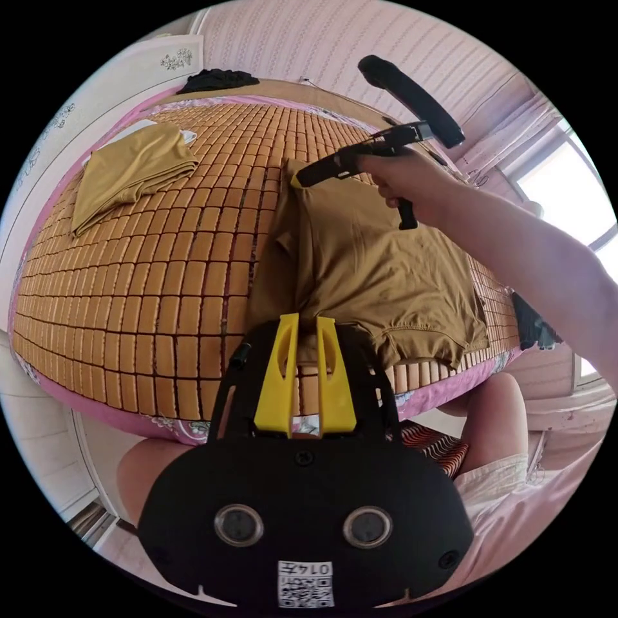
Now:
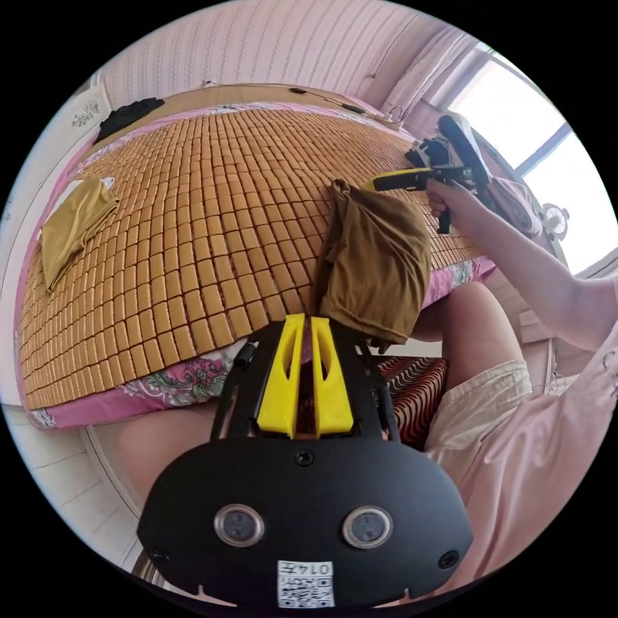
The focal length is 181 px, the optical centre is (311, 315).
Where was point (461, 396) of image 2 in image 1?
[472, 480]
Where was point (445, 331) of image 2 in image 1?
[473, 414]
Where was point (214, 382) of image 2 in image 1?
hidden
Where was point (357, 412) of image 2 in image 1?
on the gripper
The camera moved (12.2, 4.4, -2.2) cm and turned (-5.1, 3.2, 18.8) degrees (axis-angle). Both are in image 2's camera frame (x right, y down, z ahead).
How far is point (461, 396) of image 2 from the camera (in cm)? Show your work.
Match in image 1: (472, 480)
Lens distortion: too large to triangulate
Depth by eye ≈ 21.5 cm
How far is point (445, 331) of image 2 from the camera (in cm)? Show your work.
Match in image 1: (473, 414)
Lens distortion: too large to triangulate
Depth by eye ≈ 37.7 cm
